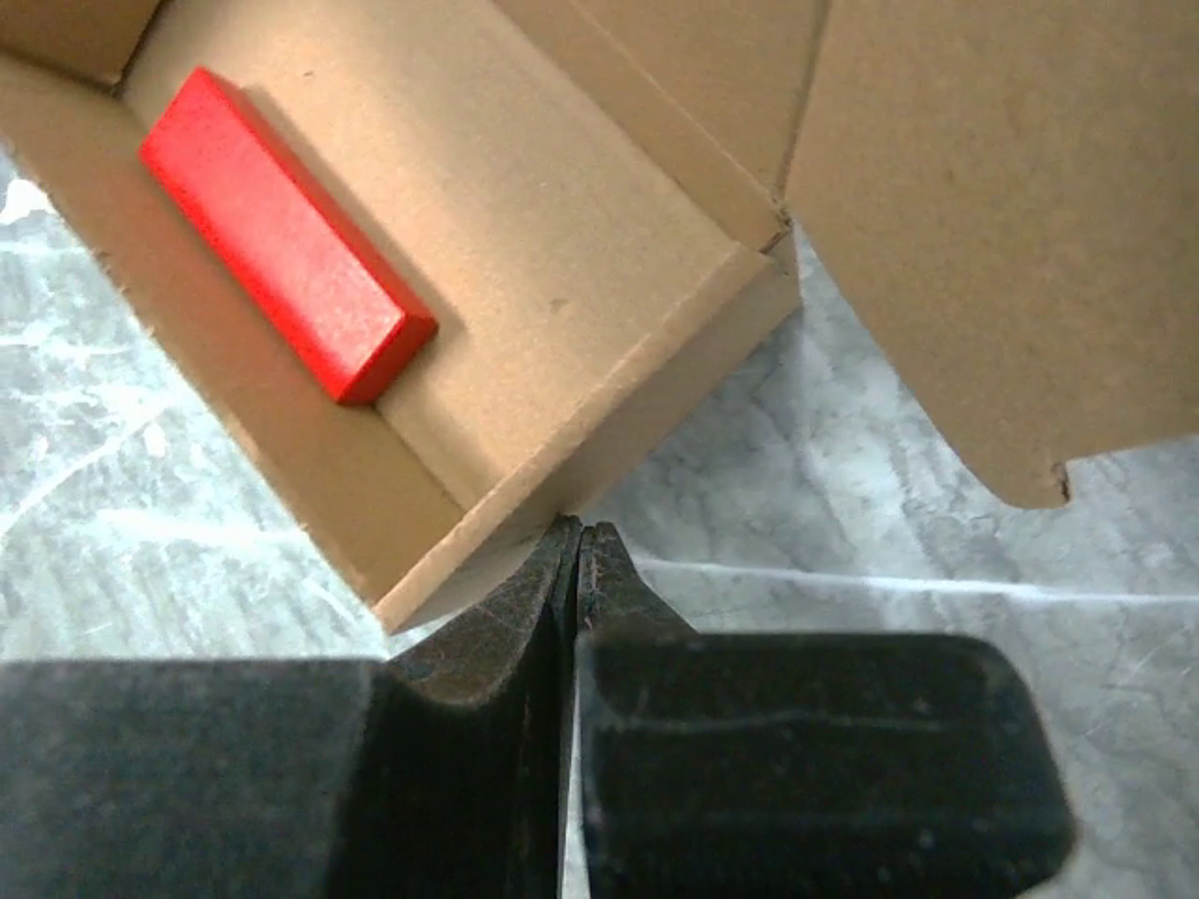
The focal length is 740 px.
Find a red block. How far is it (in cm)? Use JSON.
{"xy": [347, 313], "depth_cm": 16.6}
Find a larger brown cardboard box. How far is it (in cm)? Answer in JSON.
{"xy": [585, 173], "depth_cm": 16.2}
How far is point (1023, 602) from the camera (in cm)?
14.2
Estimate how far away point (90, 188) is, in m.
0.16
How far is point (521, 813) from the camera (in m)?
0.06
